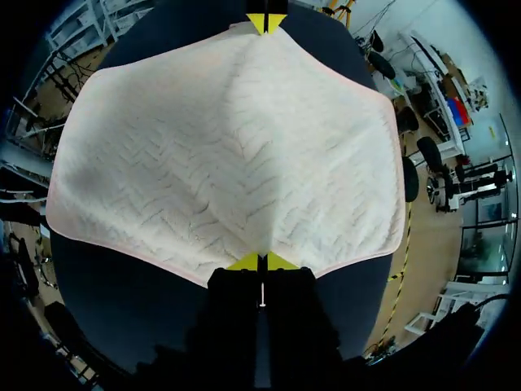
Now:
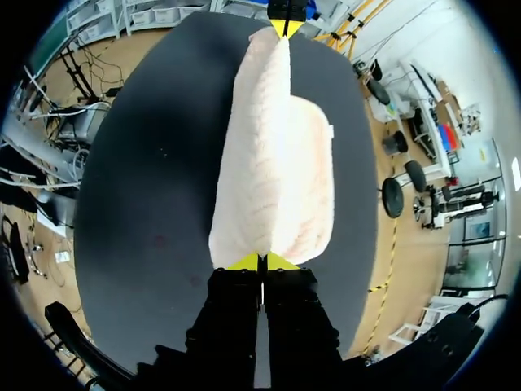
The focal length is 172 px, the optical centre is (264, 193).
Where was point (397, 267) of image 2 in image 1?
[412, 254]
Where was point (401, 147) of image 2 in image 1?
[411, 125]
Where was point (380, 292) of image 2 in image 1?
[396, 281]
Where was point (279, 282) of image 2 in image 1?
on the gripper
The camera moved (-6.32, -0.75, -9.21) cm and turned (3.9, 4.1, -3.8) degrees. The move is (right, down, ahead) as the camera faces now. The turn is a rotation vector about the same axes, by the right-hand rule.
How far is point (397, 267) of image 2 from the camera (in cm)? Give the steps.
Match in image 1: (412, 254)
Lens distortion: too large to triangulate
Depth ≈ 131.1 cm
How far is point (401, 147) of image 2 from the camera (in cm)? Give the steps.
Match in image 1: (411, 125)
Lens distortion: too large to triangulate
Depth ≈ 127.5 cm
